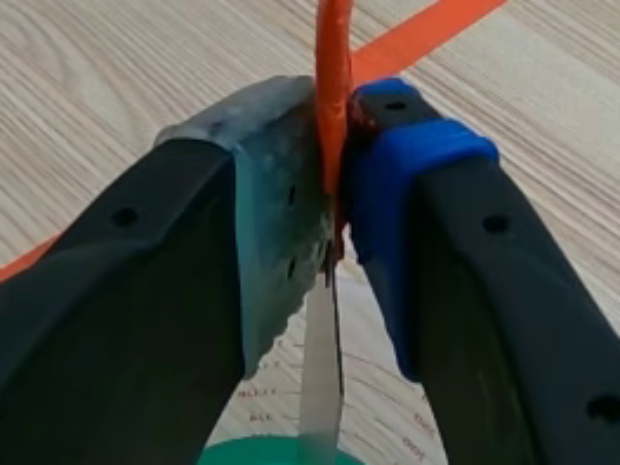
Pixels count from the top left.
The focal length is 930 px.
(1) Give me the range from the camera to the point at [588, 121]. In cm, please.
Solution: Roughly 36 cm from the viewpoint.
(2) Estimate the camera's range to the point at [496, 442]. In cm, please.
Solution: Roughly 8 cm from the viewpoint.
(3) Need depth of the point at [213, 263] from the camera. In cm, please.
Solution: It's about 10 cm away.
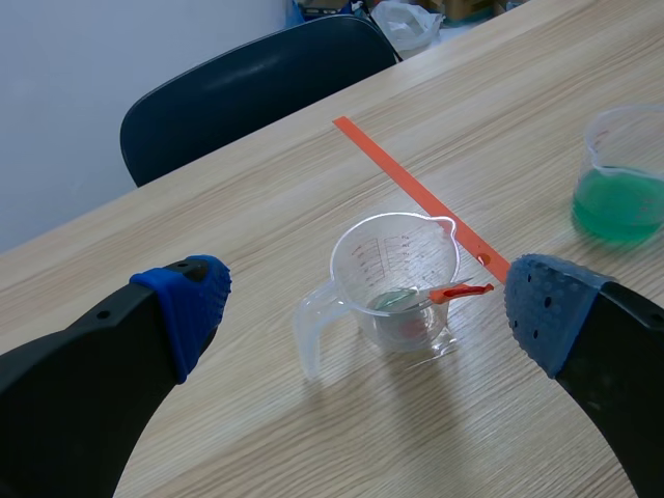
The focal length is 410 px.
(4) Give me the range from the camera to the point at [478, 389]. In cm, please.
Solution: Roughly 31 cm from the viewpoint.
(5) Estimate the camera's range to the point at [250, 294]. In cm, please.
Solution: Roughly 41 cm from the viewpoint.
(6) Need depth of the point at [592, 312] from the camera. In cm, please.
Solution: It's about 8 cm away.
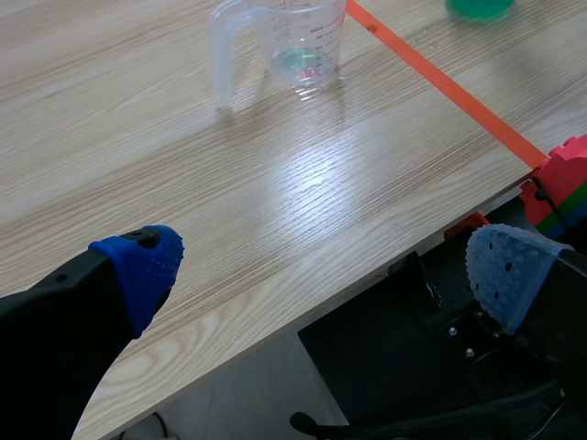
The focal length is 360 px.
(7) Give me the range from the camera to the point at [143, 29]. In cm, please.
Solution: Roughly 42 cm from the viewpoint.
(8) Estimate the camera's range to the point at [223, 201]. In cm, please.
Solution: Roughly 30 cm from the viewpoint.
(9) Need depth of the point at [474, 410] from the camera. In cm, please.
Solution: It's about 39 cm away.
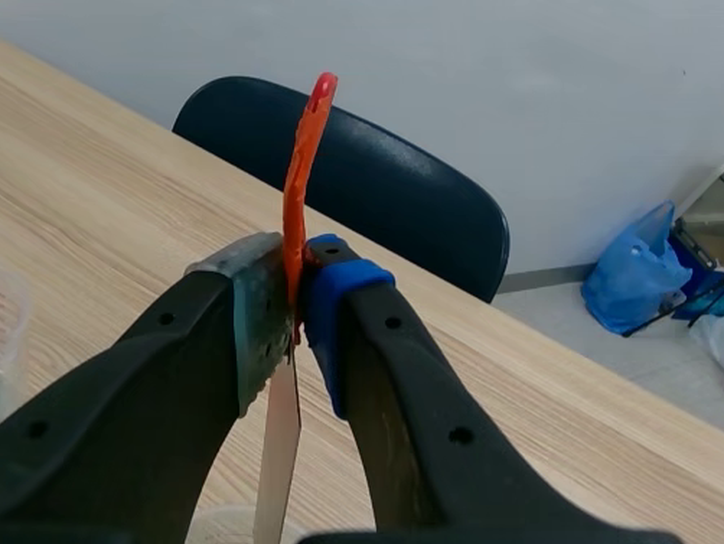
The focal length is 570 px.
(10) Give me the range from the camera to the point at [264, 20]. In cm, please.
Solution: Roughly 92 cm from the viewpoint.
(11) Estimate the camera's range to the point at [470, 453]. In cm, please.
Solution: Roughly 6 cm from the viewpoint.
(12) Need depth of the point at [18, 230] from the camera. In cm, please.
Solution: It's about 48 cm away.
